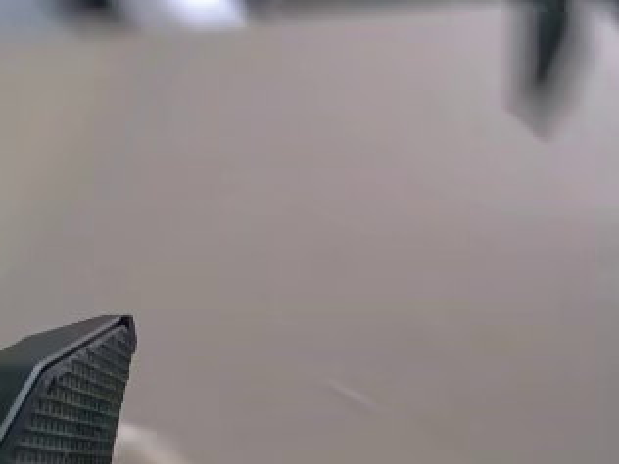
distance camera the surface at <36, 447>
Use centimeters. Maybe 7.2 centimeters.
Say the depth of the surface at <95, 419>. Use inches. Roughly 3.5 inches.
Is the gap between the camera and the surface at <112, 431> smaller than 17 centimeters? Yep
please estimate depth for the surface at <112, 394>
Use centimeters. Depth: 9.6 centimeters.
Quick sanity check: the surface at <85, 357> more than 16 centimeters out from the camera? Nope
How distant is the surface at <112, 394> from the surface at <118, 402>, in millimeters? Approximately 3 millimeters.
